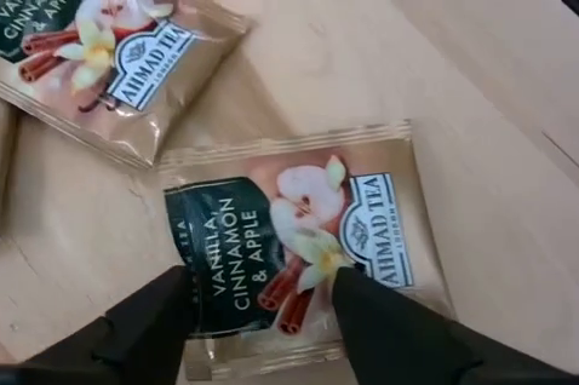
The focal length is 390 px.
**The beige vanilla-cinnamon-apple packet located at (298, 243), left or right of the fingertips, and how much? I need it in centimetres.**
right 0.8cm

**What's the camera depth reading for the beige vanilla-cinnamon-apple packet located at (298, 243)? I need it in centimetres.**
about 10.8cm

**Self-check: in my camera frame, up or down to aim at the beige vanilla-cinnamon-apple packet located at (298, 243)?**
up

